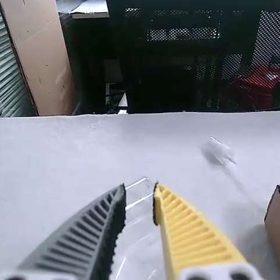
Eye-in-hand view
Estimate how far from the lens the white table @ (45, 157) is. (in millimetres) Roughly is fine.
approximately 372 millimeters
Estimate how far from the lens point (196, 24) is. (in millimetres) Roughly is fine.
approximately 468 millimeters
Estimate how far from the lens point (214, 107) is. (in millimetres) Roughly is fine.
approximately 601 millimeters
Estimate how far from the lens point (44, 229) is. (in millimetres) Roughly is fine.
approximately 274 millimeters
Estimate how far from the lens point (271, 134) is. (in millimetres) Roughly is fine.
approximately 393 millimeters
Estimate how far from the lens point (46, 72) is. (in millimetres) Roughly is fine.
approximately 1030 millimeters
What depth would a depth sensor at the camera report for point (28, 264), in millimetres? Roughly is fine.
approximately 82 millimeters
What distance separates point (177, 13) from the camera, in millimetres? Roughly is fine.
approximately 451 millimeters
